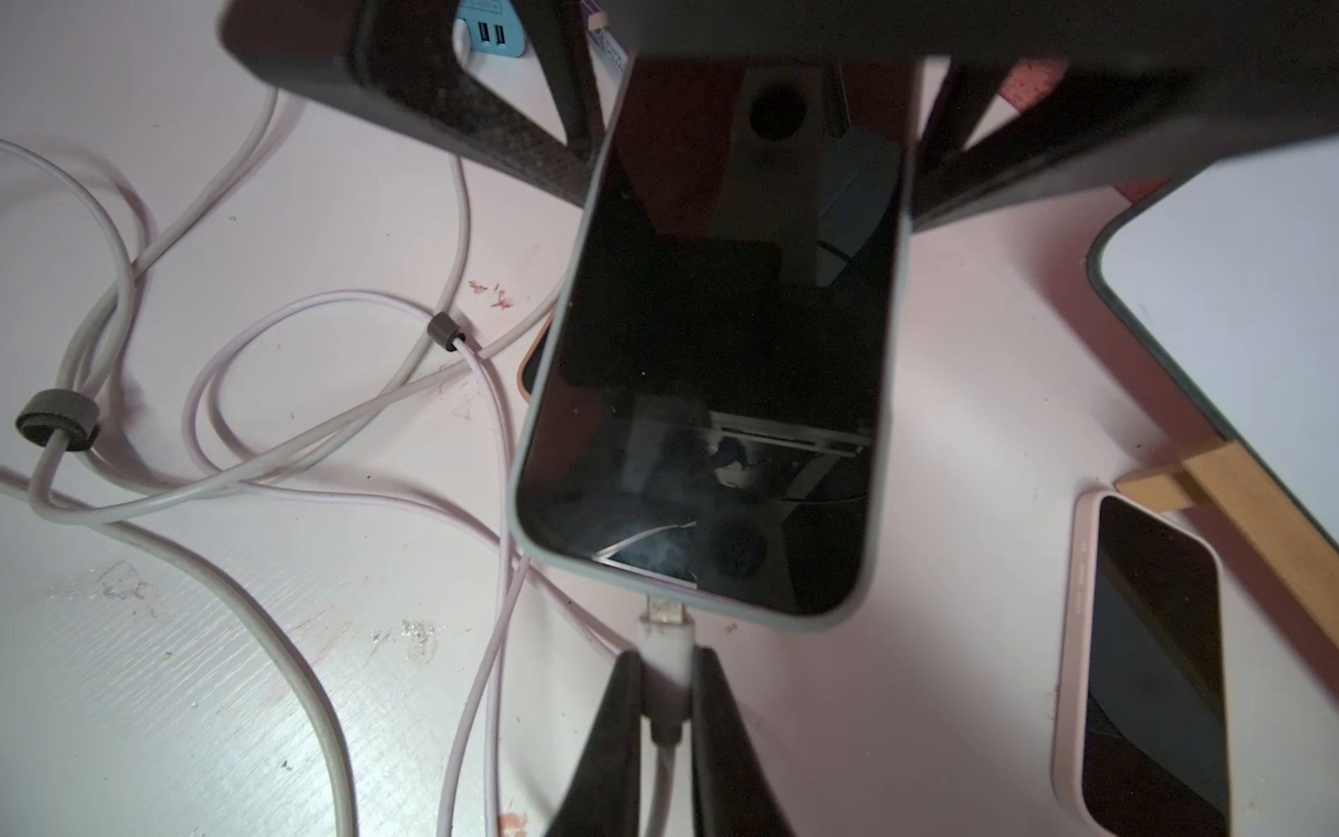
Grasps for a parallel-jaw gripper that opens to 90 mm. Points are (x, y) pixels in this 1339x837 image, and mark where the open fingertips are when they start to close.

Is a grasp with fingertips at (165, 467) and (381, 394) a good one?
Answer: No

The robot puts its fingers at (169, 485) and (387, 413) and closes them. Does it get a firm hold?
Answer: Yes

